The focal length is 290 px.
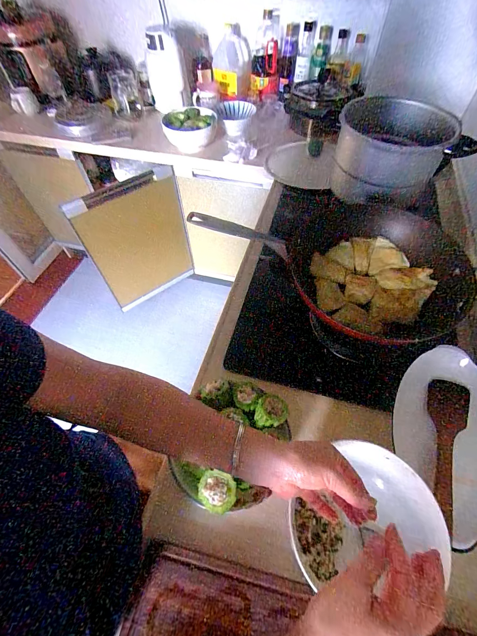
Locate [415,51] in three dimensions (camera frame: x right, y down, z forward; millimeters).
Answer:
(577, -870, 959)

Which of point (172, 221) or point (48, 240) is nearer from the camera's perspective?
point (172, 221)

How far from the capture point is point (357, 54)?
1.064 meters

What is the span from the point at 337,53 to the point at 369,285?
104.4 cm

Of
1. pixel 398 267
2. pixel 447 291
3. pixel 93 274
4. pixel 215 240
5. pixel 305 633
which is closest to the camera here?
pixel 305 633

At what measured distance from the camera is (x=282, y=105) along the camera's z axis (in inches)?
44.55

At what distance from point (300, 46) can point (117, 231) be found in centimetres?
108.4

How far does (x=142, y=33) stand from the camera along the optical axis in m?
1.081

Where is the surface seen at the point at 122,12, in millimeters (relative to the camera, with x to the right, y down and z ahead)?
(-431, -1134, 1091)

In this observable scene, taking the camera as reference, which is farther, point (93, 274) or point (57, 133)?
point (93, 274)

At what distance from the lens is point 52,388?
0.323 m

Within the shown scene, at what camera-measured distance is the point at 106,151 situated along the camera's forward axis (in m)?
1.141

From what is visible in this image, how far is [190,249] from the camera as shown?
59.01 inches

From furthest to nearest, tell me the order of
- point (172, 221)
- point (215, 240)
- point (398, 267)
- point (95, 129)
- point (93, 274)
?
point (93, 274)
point (215, 240)
point (172, 221)
point (95, 129)
point (398, 267)

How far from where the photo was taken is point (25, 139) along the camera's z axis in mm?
1153

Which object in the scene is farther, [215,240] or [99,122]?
[215,240]

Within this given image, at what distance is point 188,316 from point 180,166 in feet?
2.652

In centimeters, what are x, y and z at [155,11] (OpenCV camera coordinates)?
(-31.5, -116.6, 111.7)

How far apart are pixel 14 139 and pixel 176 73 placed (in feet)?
2.264

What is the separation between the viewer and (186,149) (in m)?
1.059

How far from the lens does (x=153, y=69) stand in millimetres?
1158

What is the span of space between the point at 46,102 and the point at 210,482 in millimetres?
1503

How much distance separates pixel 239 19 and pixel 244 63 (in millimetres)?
215
